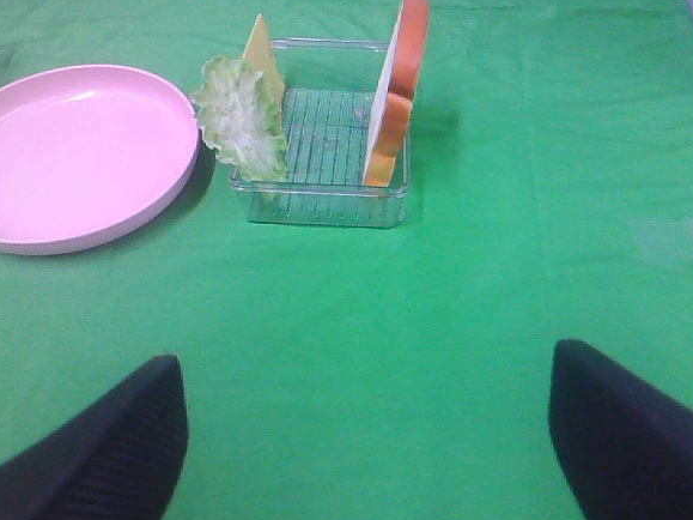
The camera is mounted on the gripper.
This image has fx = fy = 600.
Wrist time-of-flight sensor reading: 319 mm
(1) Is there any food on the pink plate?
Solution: No, the part of the pink plate in view is empty.
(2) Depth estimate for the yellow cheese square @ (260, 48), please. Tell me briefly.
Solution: The yellow cheese square @ (260, 48) has a depth from the camera of 50.6 cm.
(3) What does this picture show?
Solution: A wire rack holding a leafy green piece, a thin yellow piece and an orange-brown-edged slice stands beside a pink plate on a green surface, with two dark gripper fingers in the foreground.
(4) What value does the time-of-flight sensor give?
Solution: 319 mm
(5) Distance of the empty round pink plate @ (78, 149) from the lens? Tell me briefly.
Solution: The empty round pink plate @ (78, 149) sits 50.5 cm from the camera.
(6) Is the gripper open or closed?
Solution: The gripper is open.
